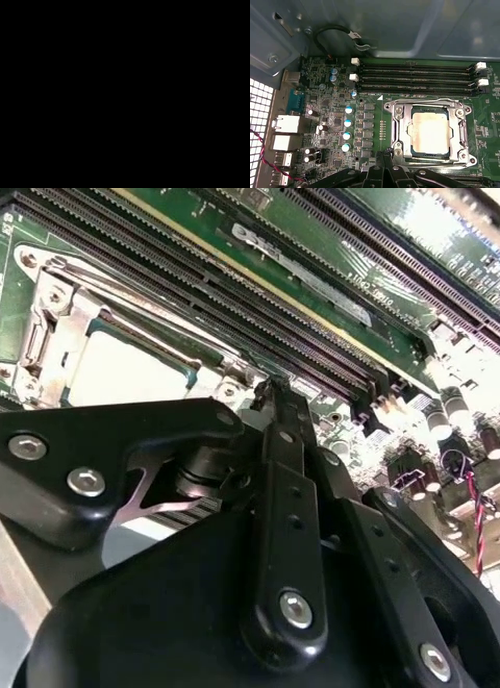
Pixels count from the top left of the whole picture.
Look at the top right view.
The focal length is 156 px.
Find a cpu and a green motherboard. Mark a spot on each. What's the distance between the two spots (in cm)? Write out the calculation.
Cpu: pixel (430, 132), depth ≈ 17.0 cm
Green motherboard: pixel (329, 117), depth ≈ 18.5 cm
Offset in the image plane ≈ 11.6 cm
Depth offset = 18.5 - 17.0 = 1.5 cm
Straight-line distance = √(offset in the image plane² + depth offset²) = √(11.6² + 1.5²) = 11.7 cm
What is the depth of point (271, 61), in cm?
12.8
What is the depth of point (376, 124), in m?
0.181
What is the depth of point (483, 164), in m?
0.168
